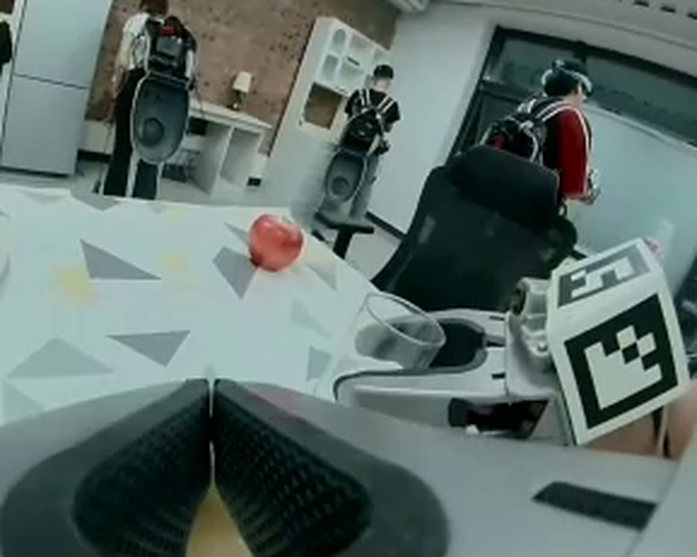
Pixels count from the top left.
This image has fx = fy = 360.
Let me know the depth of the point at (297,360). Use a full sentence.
The point at (297,360) is at a depth of 15.0 inches.
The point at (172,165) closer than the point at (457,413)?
No
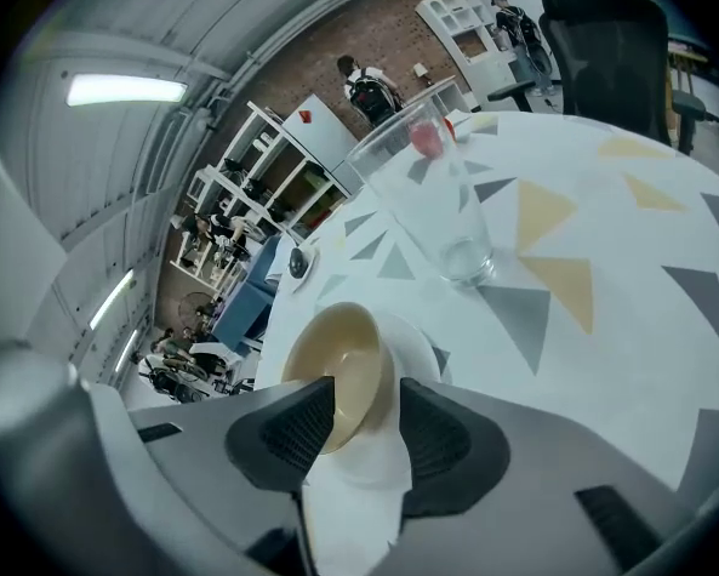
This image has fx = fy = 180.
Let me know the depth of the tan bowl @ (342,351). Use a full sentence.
The tan bowl @ (342,351) is at a depth of 6.9 inches.
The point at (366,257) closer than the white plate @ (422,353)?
No
